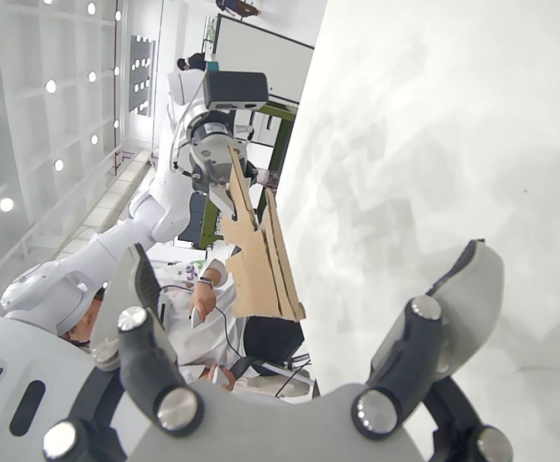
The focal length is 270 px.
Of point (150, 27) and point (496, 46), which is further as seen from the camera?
point (150, 27)

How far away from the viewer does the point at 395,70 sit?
0.975ft

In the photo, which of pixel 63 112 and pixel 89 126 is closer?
pixel 63 112

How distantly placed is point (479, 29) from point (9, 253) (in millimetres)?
5645

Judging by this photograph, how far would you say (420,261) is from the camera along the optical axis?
0.802 ft

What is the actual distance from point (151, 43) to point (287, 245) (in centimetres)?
656.5

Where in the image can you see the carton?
(260, 258)

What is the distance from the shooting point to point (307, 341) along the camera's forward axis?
48.7 centimetres

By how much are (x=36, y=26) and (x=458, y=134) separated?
5.917 m

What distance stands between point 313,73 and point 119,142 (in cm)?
686.5

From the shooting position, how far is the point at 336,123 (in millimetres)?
434

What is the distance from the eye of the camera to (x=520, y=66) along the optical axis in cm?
16.1

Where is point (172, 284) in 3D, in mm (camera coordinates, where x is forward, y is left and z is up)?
(1020, 412, -200)

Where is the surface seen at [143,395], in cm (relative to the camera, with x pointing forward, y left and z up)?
(6.3, 3.3, -4.0)

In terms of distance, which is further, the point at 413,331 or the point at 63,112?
the point at 63,112

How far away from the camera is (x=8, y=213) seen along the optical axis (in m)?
3.893

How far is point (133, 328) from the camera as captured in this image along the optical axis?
7.6 cm

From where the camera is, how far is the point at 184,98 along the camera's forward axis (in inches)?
14.65
